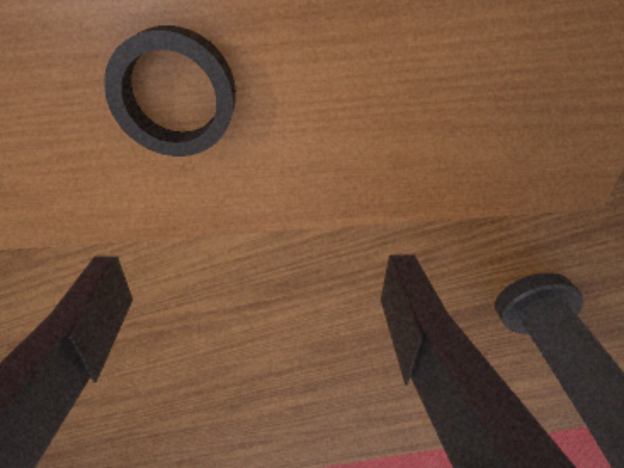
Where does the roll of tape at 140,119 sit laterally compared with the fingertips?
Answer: Left by 4.5 inches.
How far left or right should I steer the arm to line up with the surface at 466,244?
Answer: Right by 8.5 inches.
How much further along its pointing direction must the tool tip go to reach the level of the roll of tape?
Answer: 8.5 inches.
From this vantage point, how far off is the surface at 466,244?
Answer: 15.9 inches.
